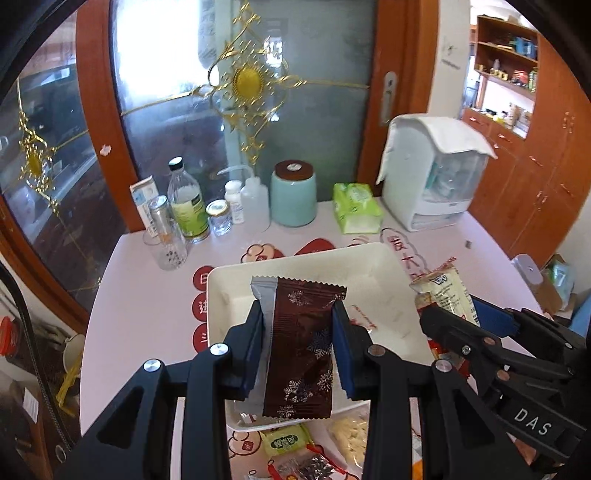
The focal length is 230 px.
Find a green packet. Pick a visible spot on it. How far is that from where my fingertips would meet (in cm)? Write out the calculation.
Where the fingertips would meet: pixel (293, 309), depth ≈ 13.1 cm
Green packet: pixel (358, 212), depth ≈ 49.8 cm
Ahead = object depth - fingertip depth = 49.8 - 13.1 = 36.7 cm
Right of the fingertips ≈ 14.6 cm
Down from the fingertips ≈ -12.1 cm
Distance = sqrt(ahead^2 + right^2 + down^2) = sqrt(36.7^2 + 14.6^2 + (-12.1)^2) = 41.3 cm
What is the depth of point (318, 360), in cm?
10.4
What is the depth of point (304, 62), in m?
0.376
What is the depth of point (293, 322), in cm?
10.9
